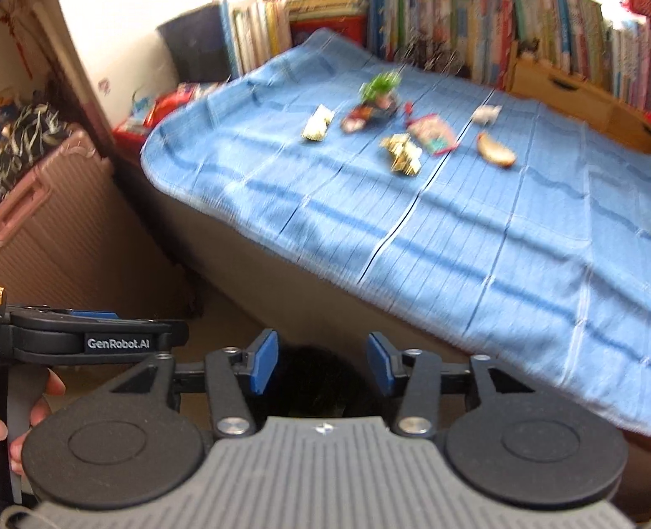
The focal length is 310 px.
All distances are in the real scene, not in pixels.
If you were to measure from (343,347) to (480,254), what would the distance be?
0.365 m

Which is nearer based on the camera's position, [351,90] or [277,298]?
[351,90]

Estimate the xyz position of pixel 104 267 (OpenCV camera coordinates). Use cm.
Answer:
(-58.5, 0.9, 67.5)

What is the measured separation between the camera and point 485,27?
1.532 feet

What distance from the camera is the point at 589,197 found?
0.301 meters

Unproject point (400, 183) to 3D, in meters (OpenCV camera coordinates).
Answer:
(0.089, -0.095, 0.352)

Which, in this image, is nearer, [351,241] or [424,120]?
[351,241]

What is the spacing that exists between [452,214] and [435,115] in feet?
0.677

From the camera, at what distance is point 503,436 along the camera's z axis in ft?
0.156

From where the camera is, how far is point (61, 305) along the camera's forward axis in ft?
1.941

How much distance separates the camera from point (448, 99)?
49.5 cm

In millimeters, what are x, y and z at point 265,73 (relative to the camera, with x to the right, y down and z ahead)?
(-122, -389, 539)

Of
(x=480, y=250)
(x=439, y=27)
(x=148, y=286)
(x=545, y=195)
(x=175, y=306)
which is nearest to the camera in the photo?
(x=480, y=250)

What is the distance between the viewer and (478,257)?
0.913ft

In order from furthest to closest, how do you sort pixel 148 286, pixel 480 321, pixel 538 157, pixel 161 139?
pixel 148 286 → pixel 161 139 → pixel 538 157 → pixel 480 321

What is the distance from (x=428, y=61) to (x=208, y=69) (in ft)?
1.697

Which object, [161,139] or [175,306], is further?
[175,306]

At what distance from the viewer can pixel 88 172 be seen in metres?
0.538

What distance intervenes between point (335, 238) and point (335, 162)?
0.133 m

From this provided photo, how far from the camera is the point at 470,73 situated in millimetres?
580

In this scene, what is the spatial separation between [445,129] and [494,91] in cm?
28.4

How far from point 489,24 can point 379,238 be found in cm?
60.2

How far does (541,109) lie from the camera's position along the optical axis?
0.457 metres
